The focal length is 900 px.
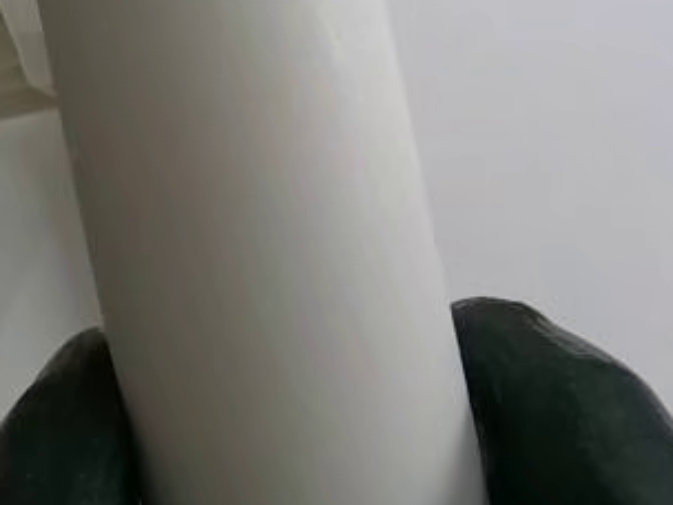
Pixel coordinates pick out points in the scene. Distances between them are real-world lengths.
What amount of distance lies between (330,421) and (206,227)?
18mm

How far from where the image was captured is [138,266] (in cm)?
7.4

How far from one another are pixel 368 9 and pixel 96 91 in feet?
0.08

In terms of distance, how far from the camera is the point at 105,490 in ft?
0.22

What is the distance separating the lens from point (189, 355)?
2.82 inches

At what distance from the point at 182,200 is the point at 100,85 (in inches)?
0.48

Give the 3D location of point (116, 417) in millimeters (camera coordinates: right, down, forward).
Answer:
(-19, 14, 74)

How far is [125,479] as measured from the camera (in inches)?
2.78

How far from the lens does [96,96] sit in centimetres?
7.4

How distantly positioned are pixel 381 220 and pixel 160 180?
0.72 inches

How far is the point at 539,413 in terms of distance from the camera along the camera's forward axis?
2.75 inches

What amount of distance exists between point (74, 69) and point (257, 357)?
0.03m

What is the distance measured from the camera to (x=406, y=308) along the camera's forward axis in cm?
7.4

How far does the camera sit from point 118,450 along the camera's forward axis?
7.1 cm

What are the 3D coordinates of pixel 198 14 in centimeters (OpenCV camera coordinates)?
(-1.1, -1.9, 7.1)

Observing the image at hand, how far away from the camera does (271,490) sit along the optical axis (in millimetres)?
68

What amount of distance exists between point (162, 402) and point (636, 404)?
0.120ft

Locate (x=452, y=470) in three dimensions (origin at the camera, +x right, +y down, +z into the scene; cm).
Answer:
(0.9, 1.7, 7.2)
